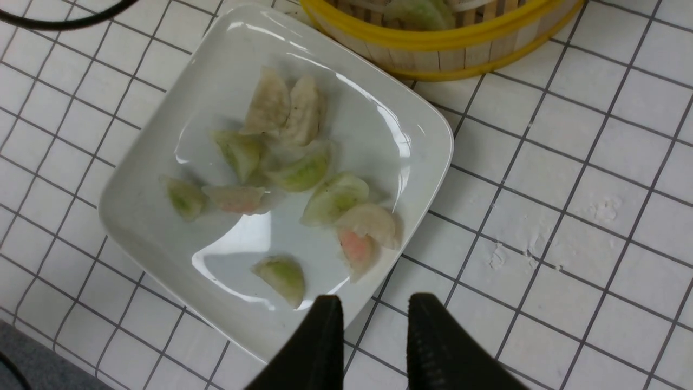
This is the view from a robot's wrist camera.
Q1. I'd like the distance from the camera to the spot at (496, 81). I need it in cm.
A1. 39.0 cm.

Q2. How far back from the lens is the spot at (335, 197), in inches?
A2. 14.9 in.

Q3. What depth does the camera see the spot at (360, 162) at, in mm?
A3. 395 mm.

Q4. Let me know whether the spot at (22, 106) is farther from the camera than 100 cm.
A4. No.

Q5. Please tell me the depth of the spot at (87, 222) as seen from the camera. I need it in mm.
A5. 446 mm.

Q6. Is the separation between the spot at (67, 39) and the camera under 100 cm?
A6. Yes.

